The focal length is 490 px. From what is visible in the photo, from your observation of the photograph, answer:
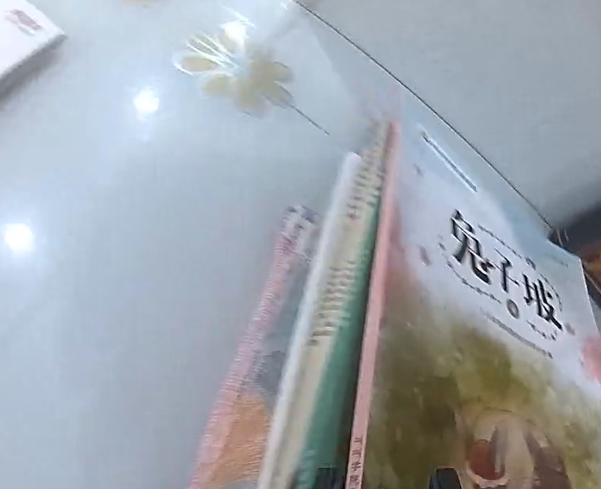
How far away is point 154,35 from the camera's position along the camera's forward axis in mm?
252

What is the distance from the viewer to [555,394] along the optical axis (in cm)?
18.4

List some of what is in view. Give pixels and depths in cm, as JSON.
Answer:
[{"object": "glossy white table", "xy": [34, 305], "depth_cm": 15.3}]

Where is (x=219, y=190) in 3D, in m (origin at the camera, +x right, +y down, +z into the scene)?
(-0.037, -0.025, 0.222)

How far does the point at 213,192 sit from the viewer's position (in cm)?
21.9

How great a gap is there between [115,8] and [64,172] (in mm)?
127

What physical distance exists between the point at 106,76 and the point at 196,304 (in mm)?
128

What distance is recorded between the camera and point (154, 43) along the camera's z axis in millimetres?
248

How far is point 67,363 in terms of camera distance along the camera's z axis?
0.149m

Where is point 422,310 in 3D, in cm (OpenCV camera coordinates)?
(4.3, 2.3, 16.7)

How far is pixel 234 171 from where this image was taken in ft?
0.762

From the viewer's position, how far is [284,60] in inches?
11.88

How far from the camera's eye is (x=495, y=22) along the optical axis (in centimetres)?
30.6

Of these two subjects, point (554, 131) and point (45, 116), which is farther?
point (554, 131)

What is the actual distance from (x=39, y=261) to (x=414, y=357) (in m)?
0.139

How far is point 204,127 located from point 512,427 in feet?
0.642

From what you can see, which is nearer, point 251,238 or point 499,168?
point 251,238

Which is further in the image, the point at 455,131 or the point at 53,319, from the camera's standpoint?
the point at 455,131
